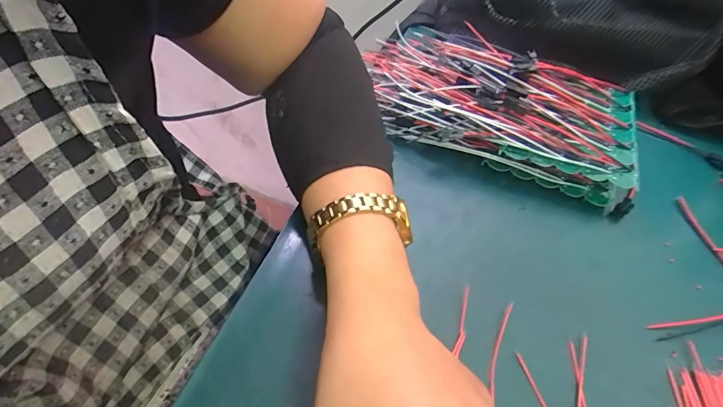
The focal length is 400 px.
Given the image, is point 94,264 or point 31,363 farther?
point 31,363

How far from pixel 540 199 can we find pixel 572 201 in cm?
2.3

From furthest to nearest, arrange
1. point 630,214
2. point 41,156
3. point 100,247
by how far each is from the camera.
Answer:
point 630,214 → point 100,247 → point 41,156

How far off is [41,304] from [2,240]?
0.031 m

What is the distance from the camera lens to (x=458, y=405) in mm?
162

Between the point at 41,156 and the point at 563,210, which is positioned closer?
the point at 41,156

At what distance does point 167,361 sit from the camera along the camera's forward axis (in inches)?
10.29

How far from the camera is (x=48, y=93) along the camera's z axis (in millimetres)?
131

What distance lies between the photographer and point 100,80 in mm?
138

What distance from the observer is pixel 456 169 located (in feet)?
1.020

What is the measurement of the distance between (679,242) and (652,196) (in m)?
0.039

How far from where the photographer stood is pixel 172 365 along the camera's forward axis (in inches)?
10.37

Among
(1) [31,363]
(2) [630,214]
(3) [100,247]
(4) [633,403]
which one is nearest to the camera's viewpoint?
(3) [100,247]

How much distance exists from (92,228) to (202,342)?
151 mm

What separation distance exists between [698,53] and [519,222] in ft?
0.688

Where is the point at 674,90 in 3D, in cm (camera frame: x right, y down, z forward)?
(26.2, -9.5, 33.7)

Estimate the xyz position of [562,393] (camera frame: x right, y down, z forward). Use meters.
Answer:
(0.112, 0.105, 0.224)

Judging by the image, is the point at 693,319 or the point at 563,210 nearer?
the point at 693,319

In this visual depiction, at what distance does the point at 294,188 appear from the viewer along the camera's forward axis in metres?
0.273

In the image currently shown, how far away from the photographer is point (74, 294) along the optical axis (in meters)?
0.161

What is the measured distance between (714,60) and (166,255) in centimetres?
43.3

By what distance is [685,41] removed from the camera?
33.5cm

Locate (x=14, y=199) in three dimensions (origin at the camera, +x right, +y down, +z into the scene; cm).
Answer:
(-11.3, -0.1, 13.1)
